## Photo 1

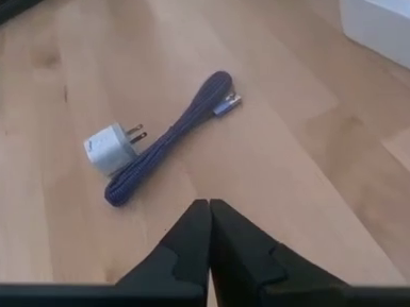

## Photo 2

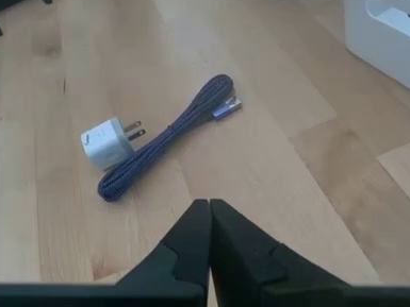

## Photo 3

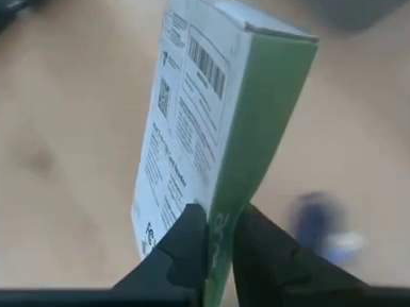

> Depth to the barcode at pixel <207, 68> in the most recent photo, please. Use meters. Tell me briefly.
Roughly 0.099 m from the viewpoint.
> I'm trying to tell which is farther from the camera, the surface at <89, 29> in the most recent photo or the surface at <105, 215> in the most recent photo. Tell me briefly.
the surface at <89, 29> in the most recent photo
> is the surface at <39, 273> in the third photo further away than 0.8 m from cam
No
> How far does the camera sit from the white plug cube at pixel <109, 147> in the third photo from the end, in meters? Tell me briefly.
Looks like 0.301 m.
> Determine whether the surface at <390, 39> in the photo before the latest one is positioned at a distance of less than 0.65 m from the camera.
Yes
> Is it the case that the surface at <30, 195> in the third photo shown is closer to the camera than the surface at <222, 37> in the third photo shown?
No
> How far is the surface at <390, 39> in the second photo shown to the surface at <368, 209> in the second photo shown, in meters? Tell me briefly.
Around 0.141 m.
